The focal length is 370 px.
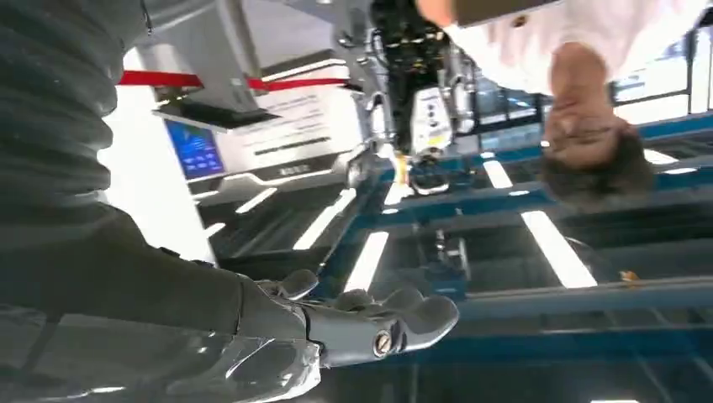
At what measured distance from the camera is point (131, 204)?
126.84 inches
